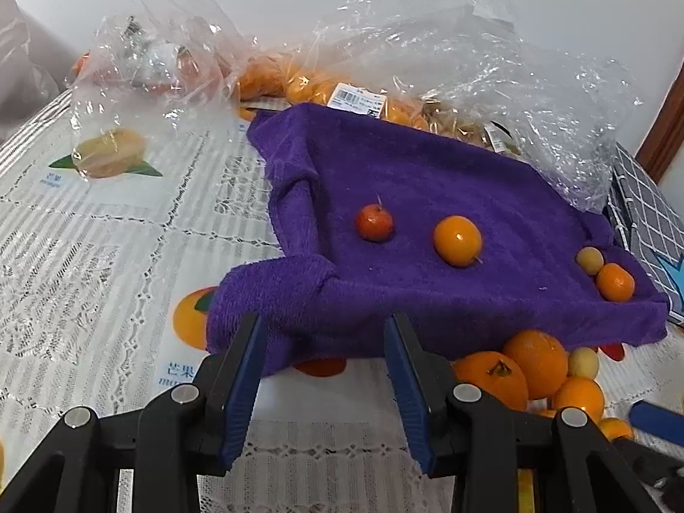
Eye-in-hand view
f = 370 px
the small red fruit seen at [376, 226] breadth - 2.4 centimeters
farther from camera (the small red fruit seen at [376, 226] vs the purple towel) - the small red fruit
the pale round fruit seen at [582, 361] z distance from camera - 17.7 centimeters
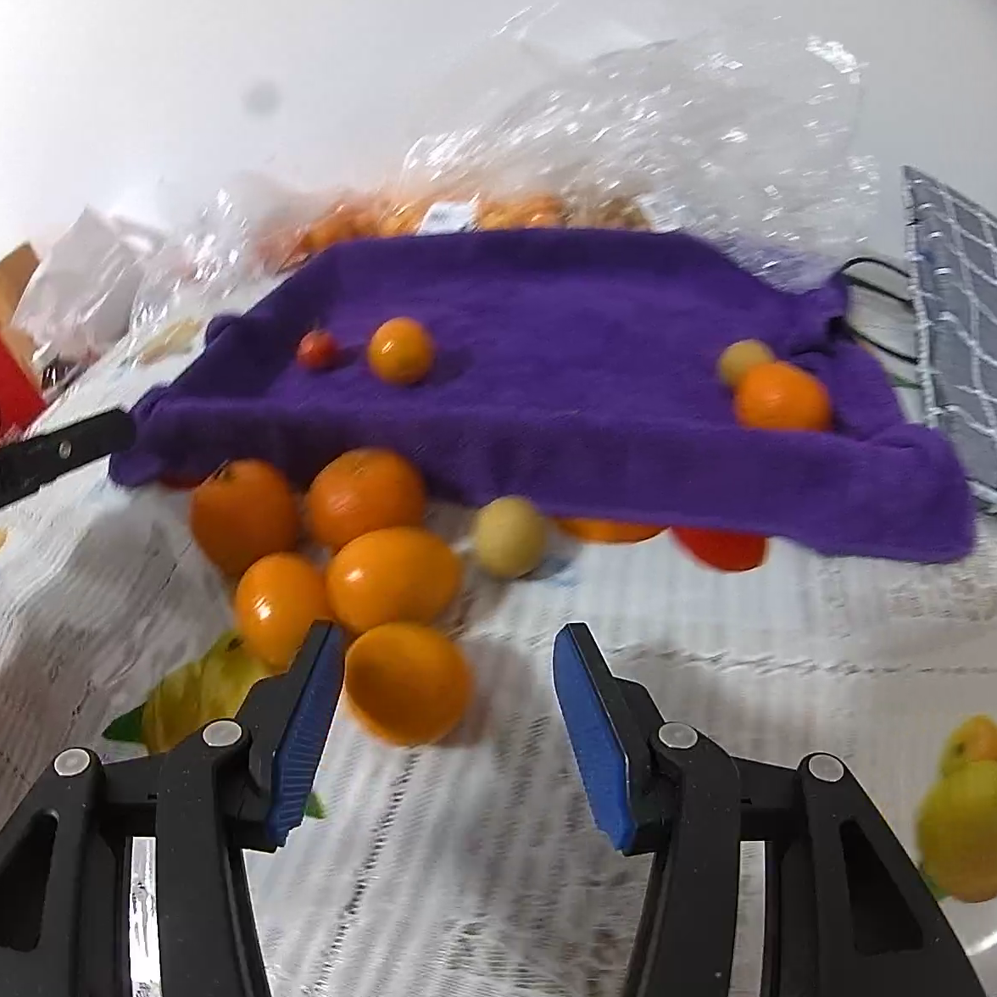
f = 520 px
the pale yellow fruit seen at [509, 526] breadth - 2.3 centimeters
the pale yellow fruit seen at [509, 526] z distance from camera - 16.0 centimeters
